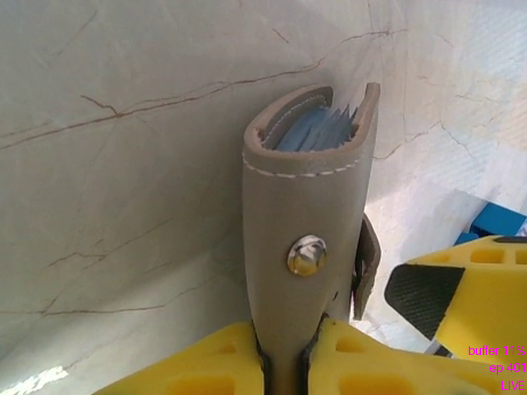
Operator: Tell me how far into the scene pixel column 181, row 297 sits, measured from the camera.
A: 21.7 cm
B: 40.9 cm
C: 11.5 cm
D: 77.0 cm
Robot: C
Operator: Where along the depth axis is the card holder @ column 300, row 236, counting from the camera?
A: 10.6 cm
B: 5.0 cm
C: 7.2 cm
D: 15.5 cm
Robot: C
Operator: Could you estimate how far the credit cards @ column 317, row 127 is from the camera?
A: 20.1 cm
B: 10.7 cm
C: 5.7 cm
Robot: B
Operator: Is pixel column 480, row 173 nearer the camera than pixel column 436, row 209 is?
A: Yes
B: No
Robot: B
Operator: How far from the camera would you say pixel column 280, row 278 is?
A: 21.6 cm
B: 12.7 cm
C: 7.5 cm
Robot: C
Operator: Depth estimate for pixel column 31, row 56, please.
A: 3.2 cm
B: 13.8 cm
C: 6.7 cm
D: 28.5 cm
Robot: C
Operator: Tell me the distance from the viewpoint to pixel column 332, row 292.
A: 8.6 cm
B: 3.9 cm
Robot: A
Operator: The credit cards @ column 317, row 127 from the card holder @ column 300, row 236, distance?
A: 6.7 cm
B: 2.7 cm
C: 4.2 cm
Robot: C
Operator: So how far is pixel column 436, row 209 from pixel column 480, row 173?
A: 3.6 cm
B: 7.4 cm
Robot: B
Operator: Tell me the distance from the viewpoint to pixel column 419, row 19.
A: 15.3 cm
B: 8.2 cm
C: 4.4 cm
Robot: A
